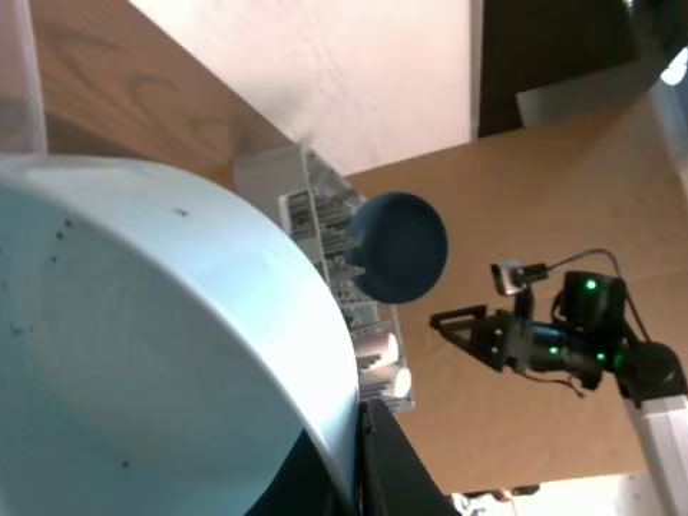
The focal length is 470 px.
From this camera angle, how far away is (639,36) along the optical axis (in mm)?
959

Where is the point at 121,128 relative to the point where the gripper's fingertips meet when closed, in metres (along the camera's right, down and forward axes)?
(-0.201, -0.151, 0.325)

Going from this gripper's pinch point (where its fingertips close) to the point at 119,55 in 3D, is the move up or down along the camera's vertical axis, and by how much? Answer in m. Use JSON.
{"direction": "up", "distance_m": 0.227}

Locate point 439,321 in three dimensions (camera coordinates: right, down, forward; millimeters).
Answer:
(123, 82, 601)

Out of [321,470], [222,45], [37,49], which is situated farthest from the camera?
[222,45]

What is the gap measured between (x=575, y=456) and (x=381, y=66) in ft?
3.049

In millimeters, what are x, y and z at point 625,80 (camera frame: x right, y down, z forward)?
(636, -400, 1040)

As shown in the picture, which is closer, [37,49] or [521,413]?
[37,49]

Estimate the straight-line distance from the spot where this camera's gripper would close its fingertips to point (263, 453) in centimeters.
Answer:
4.1

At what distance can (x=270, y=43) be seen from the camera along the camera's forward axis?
59.2 centimetres

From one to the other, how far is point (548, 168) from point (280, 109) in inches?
25.79

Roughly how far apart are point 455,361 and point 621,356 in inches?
23.49

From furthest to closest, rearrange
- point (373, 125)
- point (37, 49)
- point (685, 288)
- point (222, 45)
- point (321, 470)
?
point (685, 288) > point (373, 125) > point (222, 45) > point (37, 49) > point (321, 470)

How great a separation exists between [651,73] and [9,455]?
1278 millimetres

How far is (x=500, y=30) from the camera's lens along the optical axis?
0.816 m

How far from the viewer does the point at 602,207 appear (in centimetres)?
103.9

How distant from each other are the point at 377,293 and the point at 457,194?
0.418 m

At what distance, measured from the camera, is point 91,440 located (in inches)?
5.00

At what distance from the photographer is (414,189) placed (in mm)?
1161

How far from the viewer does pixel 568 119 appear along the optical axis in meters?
1.070

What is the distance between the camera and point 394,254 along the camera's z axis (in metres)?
0.870

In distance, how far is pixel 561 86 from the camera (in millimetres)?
1078

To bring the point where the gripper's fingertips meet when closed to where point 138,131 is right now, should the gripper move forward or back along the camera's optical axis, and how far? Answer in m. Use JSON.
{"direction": "forward", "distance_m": 0.351}

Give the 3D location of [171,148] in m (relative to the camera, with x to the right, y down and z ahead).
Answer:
(-0.184, -0.117, 0.495)

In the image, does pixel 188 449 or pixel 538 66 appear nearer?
pixel 188 449

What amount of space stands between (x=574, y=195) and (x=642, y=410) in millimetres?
642

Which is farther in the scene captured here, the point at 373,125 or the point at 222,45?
the point at 373,125
